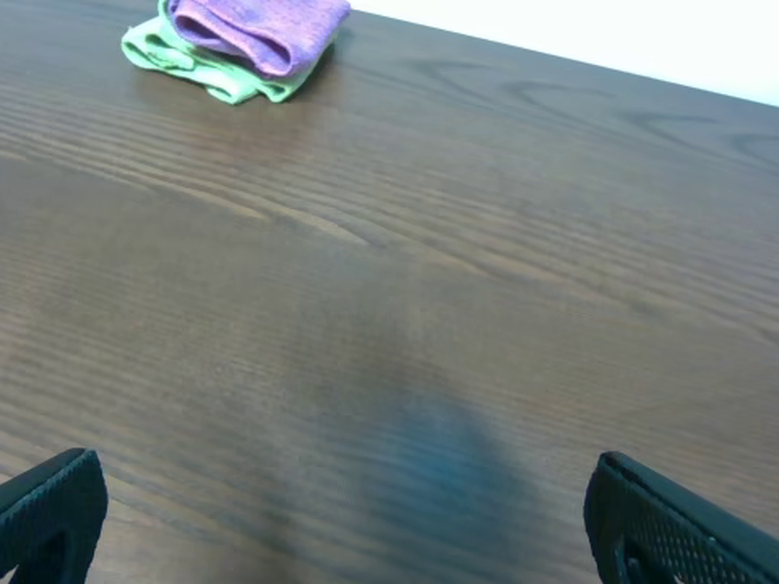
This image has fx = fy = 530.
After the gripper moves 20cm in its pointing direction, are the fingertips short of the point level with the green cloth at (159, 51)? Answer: yes
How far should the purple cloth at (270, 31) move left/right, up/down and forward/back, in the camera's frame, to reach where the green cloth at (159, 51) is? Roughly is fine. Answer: left by 9cm / down by 0cm / forward by 2cm
